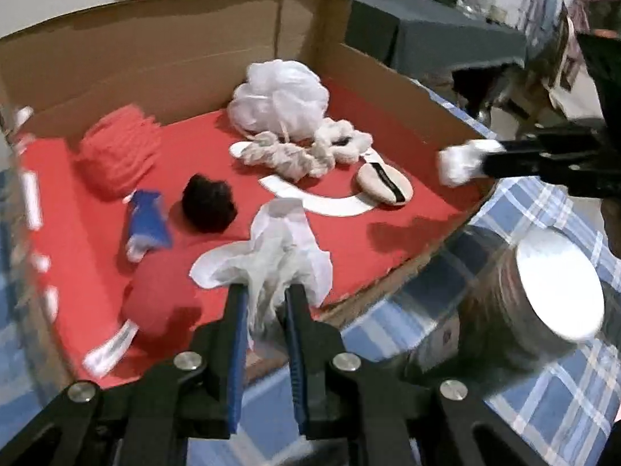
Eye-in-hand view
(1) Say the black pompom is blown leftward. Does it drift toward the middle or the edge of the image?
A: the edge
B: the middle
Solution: A
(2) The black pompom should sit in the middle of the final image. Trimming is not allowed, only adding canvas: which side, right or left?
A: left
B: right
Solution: A
